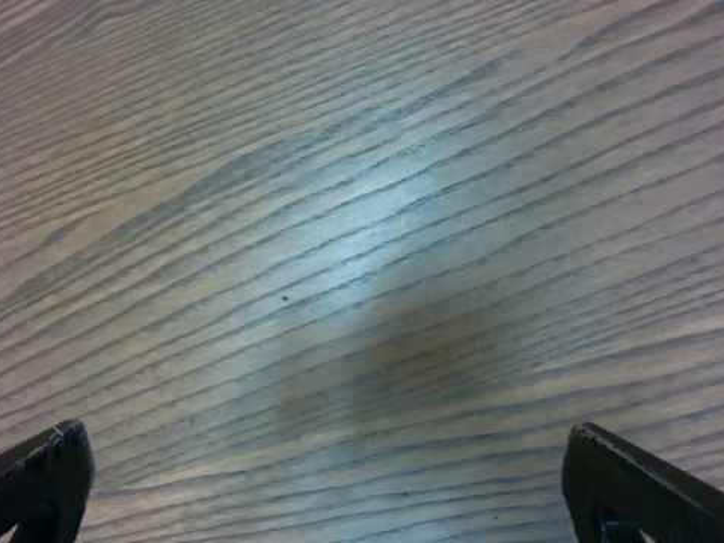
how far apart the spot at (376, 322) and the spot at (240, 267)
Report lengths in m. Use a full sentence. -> distance from the spot at (376, 322) to the spot at (240, 267) is roughly 0.061 m
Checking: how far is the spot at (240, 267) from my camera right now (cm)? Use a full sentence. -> Along the camera's viewing axis, the spot at (240, 267) is 20.3 cm out.
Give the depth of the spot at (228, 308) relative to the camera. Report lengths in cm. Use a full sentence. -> In camera coordinates, the spot at (228, 308) has a depth of 20.3 cm.
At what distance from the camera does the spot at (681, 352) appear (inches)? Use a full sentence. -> The distance from the camera to the spot at (681, 352) is 7.4 in.
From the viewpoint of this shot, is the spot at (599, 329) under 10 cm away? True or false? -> false
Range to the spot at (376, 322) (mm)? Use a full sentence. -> From where the picture was taken, the spot at (376, 322) is about 198 mm away.
